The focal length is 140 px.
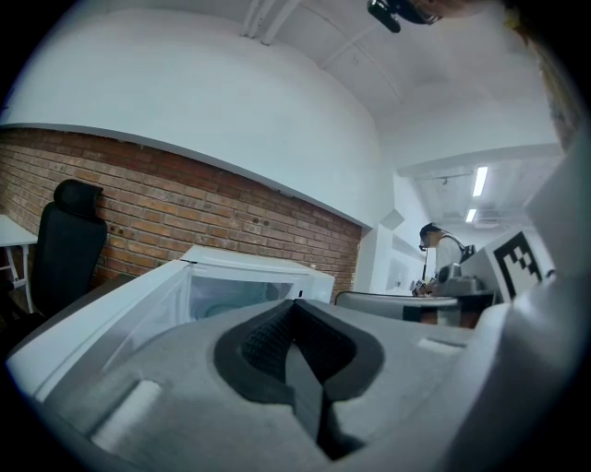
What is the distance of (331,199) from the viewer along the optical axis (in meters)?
1.005

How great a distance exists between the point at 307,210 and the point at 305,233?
17.7 cm

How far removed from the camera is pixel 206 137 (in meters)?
0.548

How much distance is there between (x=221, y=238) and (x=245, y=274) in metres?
0.501

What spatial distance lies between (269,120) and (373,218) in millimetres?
1288

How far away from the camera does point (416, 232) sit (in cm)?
249.8

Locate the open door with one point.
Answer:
[111, 313]

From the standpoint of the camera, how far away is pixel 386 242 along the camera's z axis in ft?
4.570

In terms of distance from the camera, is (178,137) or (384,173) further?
(384,173)

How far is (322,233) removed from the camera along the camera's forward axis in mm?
1133

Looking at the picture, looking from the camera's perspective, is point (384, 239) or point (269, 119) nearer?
point (269, 119)

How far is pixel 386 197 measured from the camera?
125.9 centimetres

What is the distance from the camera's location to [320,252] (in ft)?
3.691

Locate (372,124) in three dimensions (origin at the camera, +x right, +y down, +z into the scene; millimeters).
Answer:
(1073, -1521, 1495)

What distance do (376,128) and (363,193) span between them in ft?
4.141

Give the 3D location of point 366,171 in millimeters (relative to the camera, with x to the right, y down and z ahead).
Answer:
(739, -660, 1292)

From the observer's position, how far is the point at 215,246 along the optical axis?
71.1 cm
